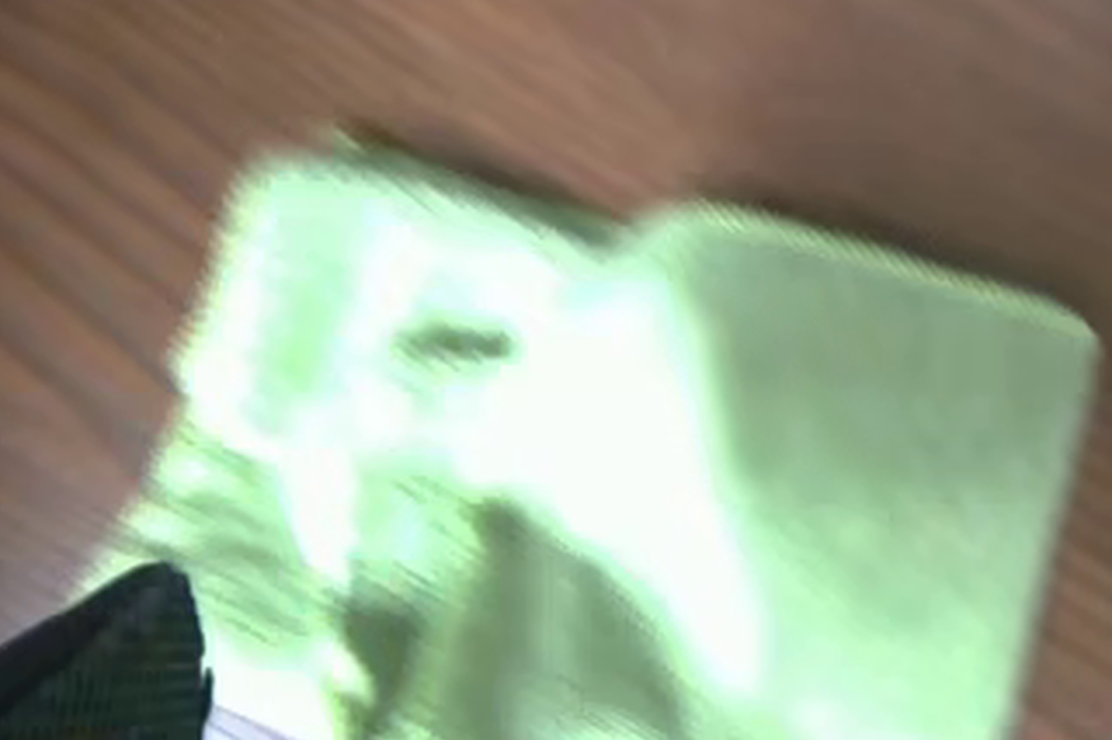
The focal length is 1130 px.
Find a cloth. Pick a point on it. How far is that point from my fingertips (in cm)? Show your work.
Where the fingertips would meet: at (655, 649), depth ≈ 9.5 cm
Cloth: at (602, 502), depth ≈ 21.1 cm
Forward = object depth - fingertip depth = 21.1 - 9.5 = 11.6 cm
Right of the fingertips ≈ -1.0 cm
Down from the fingertips ≈ 1.5 cm
Straight-line distance = √(forward² + right² + down²) = √(11.6² + (-1.0)² + 1.5²) = 11.7 cm
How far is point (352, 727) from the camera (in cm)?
21.5
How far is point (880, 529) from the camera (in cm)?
20.4
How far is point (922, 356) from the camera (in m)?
0.210
